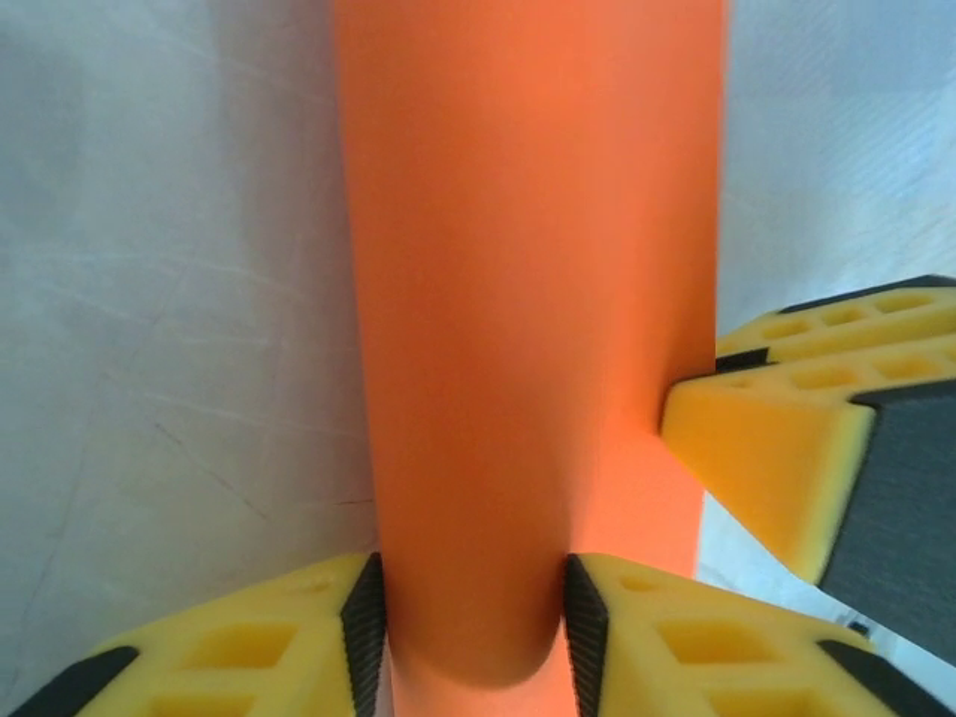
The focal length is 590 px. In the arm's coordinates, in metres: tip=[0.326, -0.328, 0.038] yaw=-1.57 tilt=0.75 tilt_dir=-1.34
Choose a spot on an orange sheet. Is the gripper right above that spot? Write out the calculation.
Orange sheet: at (532, 142)
Spot straight below the gripper: (474, 582)
Gap right in the picture ~ 0.010 m
Gap up in the picture ~ 0.066 m
Picture right, in the arm's axes = (cos(yaw), sin(yaw)) = (cos(-1.57), sin(-1.57)) = (0.001, -1.000)
Picture up, in the arm's axes = (-sin(yaw), cos(yaw)) = (1.000, 0.001)
Move = gap right * picture right + gap up * picture up = 0.010 * (0.001, -1.000) + 0.066 * (1.000, 0.001) = (0.066, -0.010) m
Goal = tip + move = (0.326, -0.328) + (0.066, -0.010) = (0.392, -0.338) m
Distance to move = sqrt(0.066**2 + (-0.010)**2) = 0.067 m
Lined up (within 0.02 m)? 0.067 >= 0.02, so no
